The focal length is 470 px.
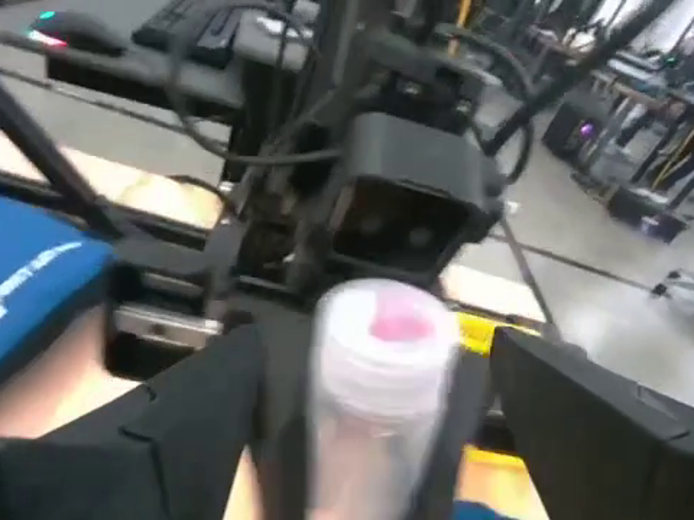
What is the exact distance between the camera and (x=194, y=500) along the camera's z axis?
0.068 metres

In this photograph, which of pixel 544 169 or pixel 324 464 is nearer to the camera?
pixel 324 464

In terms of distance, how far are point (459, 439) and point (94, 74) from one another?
0.747 meters

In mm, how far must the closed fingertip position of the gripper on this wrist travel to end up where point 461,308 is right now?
483

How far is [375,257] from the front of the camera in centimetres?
16.8

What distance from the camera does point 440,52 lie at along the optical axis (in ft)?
0.636

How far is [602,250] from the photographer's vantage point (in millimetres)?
3139

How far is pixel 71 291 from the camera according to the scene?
1.137ft

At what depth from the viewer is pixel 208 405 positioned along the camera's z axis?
72 mm

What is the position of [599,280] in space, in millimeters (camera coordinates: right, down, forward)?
(1497, 125, 2787)

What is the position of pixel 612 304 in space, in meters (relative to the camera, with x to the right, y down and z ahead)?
(1.477, 0.246, 2.613)

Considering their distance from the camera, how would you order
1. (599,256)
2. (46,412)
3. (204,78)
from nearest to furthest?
(46,412), (204,78), (599,256)

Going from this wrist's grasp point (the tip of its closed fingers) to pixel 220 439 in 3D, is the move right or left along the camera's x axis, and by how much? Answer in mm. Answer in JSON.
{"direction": "left", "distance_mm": 30}

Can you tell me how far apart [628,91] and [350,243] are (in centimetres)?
487.3

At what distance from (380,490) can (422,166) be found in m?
0.092

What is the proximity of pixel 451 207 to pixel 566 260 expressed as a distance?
2979 millimetres

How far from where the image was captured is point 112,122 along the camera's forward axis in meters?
2.399

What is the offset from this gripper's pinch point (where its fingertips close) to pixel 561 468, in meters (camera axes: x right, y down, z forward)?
(0.028, 0.017, -0.028)

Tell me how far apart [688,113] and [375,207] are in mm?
4554

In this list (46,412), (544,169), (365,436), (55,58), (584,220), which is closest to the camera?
(365,436)

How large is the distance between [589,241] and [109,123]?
3023mm

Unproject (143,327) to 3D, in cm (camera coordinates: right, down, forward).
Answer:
(-7.1, 2.3, 16.1)

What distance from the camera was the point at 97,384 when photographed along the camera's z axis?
14.10 inches

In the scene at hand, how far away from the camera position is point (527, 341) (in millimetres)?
96

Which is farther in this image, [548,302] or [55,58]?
[548,302]

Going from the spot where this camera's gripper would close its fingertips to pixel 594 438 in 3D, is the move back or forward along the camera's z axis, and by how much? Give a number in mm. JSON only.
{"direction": "back", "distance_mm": 37}

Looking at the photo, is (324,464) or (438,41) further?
(438,41)
